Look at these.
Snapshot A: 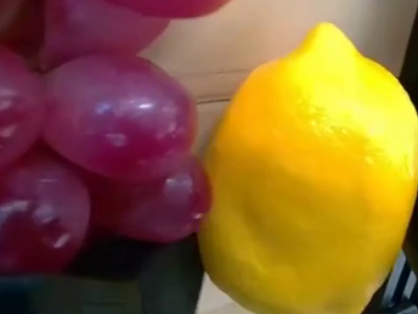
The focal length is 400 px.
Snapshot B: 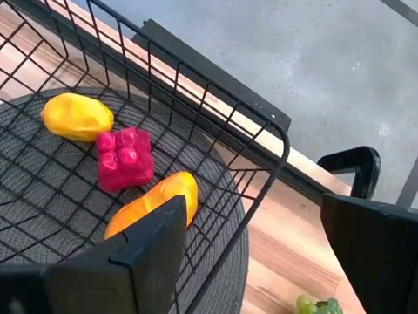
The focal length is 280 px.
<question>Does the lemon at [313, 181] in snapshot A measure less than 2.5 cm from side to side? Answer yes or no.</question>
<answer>no</answer>
